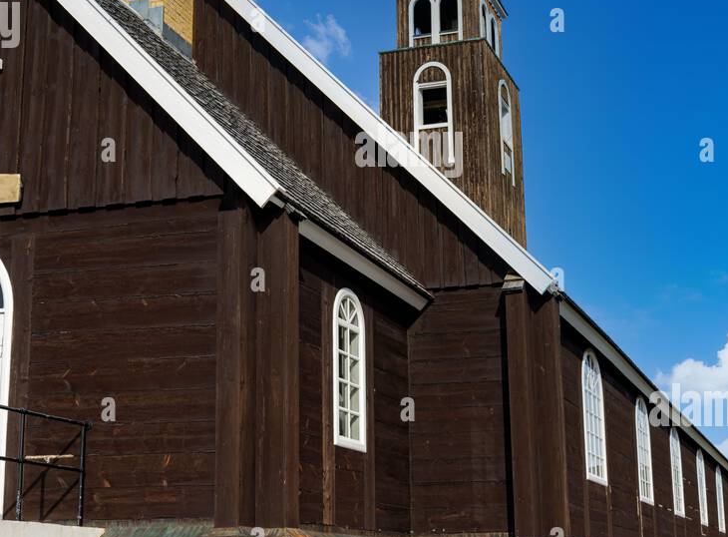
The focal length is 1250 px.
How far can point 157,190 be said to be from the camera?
1337 cm

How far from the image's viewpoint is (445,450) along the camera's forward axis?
16.7m

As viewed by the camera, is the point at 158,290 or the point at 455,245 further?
the point at 455,245

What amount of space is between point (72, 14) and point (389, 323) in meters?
5.74

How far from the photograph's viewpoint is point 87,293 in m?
13.5

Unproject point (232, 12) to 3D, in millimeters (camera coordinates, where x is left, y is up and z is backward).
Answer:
(2016, 3930, -19034)

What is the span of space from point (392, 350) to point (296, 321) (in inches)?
155

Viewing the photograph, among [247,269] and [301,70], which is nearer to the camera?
[247,269]

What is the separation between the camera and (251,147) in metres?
16.0

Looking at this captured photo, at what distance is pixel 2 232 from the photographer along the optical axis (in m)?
14.0

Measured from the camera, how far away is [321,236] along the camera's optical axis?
1402 centimetres

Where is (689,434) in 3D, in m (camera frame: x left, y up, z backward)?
(-7.47, -3.81, -28.59)

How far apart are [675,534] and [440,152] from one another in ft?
32.5

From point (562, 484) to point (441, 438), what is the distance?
1.85m

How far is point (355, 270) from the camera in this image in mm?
15305

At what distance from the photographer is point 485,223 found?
16.7 meters

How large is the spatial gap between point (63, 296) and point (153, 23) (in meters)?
6.70

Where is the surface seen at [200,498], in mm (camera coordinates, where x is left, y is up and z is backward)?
(1622, -2287, -12646)

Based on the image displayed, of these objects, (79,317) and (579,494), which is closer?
(79,317)

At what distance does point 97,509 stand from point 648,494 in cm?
1368

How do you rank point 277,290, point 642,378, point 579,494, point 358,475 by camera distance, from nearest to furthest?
1. point 277,290
2. point 358,475
3. point 579,494
4. point 642,378

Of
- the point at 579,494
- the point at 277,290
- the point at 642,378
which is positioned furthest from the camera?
the point at 642,378

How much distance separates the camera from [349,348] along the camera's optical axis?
15307 millimetres
